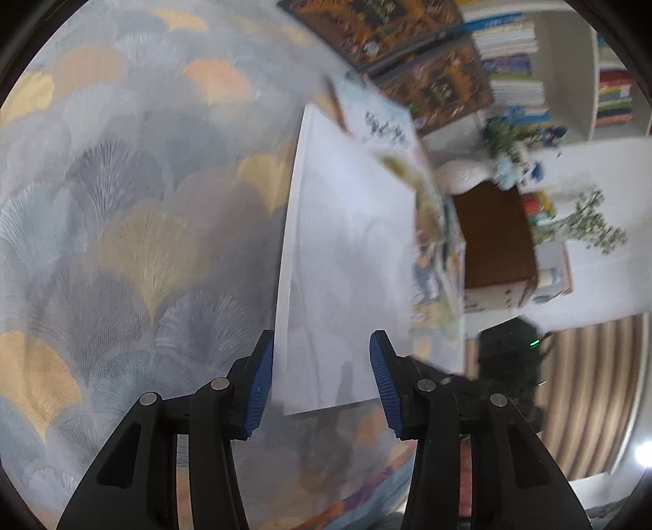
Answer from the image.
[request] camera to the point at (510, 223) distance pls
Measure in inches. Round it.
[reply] That's 22 inches.
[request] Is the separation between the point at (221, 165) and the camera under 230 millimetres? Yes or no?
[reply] yes
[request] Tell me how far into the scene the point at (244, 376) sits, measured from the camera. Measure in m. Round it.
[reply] 0.08 metres from the camera.
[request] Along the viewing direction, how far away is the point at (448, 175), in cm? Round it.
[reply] 57 centimetres, roughly.
